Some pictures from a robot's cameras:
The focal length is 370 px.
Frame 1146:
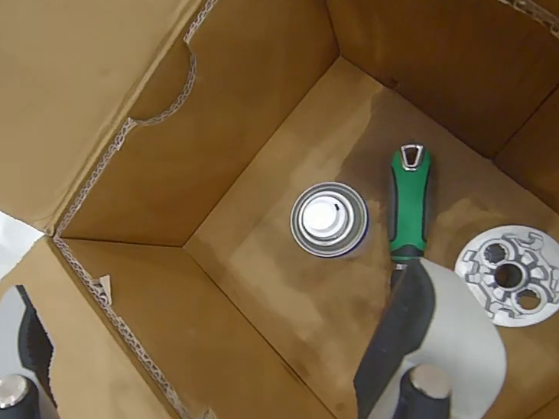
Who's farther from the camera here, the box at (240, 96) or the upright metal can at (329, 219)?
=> the box
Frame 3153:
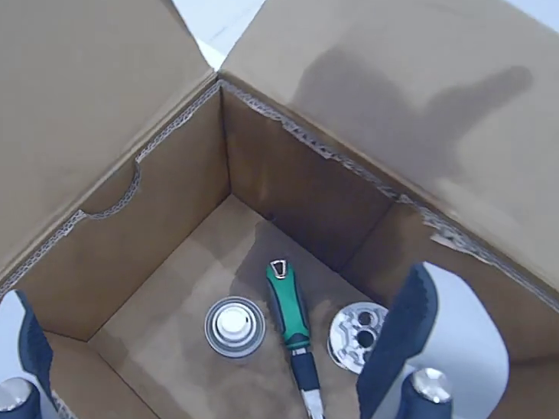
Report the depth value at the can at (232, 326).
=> 32.5 cm
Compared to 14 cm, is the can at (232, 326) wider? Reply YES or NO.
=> NO
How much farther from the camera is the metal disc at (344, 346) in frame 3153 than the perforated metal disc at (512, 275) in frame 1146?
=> 8.9 cm
